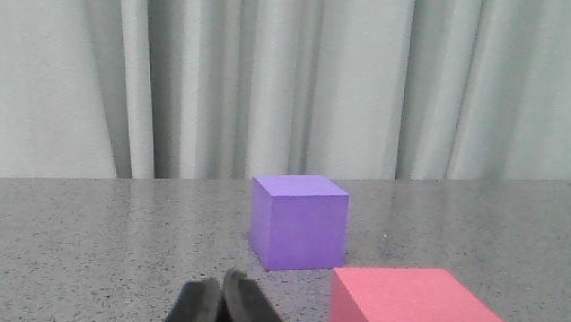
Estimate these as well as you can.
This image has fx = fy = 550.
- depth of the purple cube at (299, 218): 41.2 cm
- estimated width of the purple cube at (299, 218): 8.0 cm
